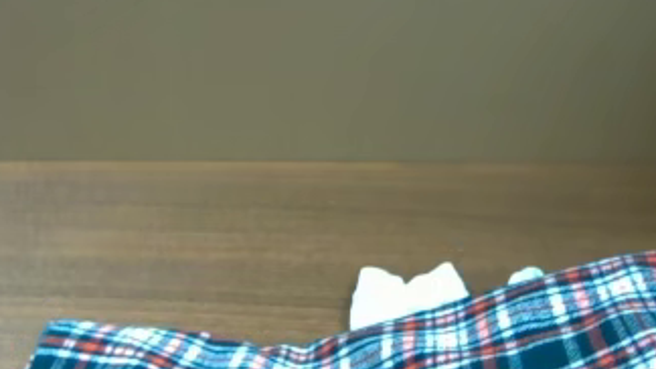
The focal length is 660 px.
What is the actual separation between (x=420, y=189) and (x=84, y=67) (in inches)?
13.28

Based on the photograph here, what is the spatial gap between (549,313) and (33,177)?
51.2 cm

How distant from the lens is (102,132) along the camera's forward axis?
653 mm

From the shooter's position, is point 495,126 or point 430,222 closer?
point 430,222

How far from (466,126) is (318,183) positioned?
0.147 meters

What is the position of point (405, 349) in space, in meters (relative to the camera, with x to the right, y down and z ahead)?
(0.039, 0.083, 0.331)

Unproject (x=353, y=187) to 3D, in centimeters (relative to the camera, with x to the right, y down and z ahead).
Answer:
(2.2, 0.3, 58.3)

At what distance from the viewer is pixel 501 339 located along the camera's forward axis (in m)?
0.316

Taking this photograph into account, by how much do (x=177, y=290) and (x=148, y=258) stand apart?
54 mm

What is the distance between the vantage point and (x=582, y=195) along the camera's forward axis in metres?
0.551

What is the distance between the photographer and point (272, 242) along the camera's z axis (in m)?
0.507

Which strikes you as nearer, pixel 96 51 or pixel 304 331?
pixel 304 331

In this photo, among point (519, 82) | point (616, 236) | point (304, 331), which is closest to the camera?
point (304, 331)

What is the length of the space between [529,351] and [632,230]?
0.810 ft

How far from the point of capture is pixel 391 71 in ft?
1.942

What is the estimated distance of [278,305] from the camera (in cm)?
43.3

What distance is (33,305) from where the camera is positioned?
447mm

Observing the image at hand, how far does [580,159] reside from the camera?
61.0cm

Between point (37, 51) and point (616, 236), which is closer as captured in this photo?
point (616, 236)

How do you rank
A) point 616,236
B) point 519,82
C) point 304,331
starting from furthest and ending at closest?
point 519,82
point 616,236
point 304,331

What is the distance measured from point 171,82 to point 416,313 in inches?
13.70

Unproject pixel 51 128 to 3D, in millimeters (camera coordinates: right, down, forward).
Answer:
(-278, -56, 657)

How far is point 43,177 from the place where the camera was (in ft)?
2.088
